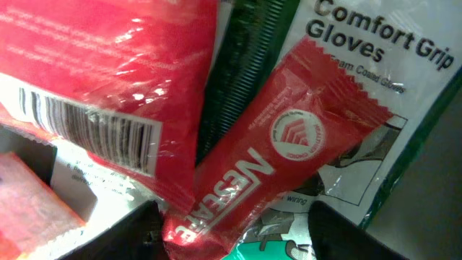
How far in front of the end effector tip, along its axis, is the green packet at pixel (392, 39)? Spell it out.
Thirteen millimetres.
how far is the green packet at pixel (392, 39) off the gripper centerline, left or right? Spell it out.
Fifty-four millimetres to the right.
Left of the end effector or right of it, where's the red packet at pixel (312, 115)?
Right.
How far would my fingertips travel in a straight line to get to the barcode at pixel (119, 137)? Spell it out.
Fifty-four millimetres.
